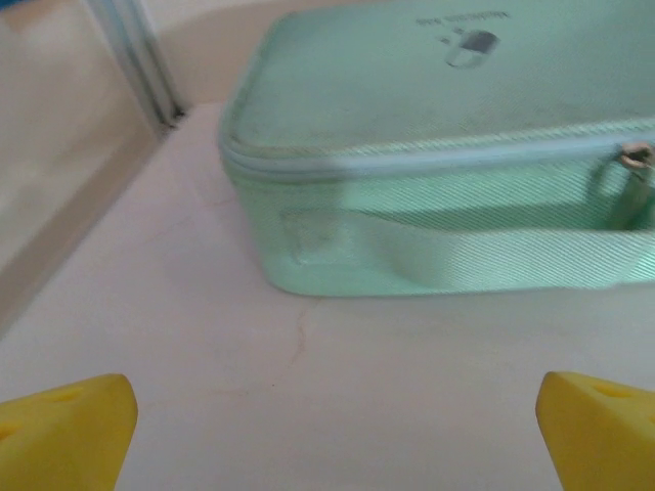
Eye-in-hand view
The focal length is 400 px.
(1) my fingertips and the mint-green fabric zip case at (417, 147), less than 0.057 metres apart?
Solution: Nope
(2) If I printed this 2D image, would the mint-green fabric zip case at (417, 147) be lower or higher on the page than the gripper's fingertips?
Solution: Higher
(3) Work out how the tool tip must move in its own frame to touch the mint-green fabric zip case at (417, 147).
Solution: Right: 0.030 metres, up: 0.040 metres, forward: 0.078 metres
